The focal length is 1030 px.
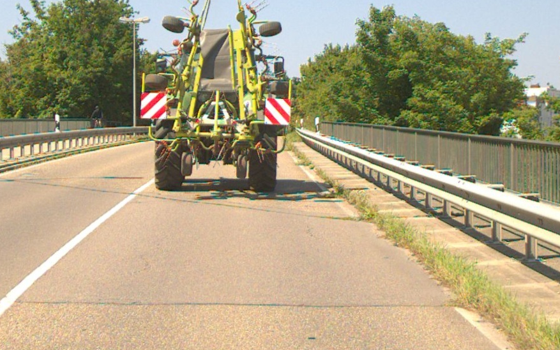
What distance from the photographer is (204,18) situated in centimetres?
1761

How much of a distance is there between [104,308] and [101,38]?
66.1m

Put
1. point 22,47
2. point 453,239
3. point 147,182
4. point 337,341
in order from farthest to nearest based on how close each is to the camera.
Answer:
point 22,47 → point 147,182 → point 453,239 → point 337,341

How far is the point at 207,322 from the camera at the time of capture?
300 inches

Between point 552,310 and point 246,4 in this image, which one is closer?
point 552,310

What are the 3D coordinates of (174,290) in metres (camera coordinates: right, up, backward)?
(-0.92, -0.94, -8.93)

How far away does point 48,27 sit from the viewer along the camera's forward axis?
77290 millimetres

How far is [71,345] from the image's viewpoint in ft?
22.7

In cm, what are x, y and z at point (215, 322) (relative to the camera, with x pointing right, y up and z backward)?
(-48, -103, -763)

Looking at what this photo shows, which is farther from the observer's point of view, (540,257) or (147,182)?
(147,182)

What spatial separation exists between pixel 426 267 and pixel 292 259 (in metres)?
1.39

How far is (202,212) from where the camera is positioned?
1541 centimetres

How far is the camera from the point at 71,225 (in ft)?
44.2

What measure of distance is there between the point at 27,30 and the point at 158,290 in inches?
2873

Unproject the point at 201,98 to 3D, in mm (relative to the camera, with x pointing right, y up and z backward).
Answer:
(-1488, 1370, -19340)

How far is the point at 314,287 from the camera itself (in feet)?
29.5

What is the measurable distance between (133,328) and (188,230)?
569 cm

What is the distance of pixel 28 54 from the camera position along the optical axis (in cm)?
6982

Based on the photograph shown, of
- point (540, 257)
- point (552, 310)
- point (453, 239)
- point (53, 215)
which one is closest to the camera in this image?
point (552, 310)

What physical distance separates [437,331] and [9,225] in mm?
7692

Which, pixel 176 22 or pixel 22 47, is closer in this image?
pixel 176 22

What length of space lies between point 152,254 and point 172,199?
6.66 m

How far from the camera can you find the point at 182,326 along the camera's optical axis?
24.5 ft
